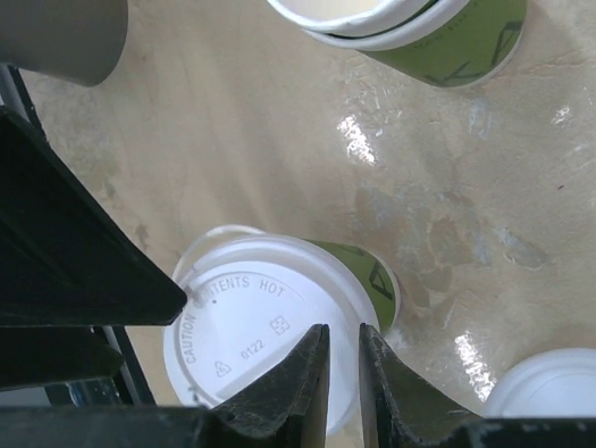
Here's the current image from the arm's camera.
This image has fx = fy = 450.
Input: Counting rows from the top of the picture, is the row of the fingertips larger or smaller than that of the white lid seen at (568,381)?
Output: smaller
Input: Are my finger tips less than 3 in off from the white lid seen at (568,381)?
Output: nope
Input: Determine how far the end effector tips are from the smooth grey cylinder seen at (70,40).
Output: 13.8 in
